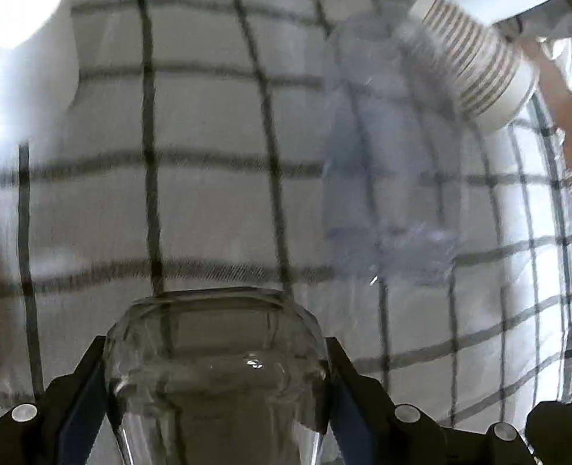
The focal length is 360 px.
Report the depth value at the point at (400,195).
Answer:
About 135 millimetres
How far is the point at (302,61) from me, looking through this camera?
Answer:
About 197 millimetres
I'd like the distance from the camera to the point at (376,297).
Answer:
About 191 millimetres
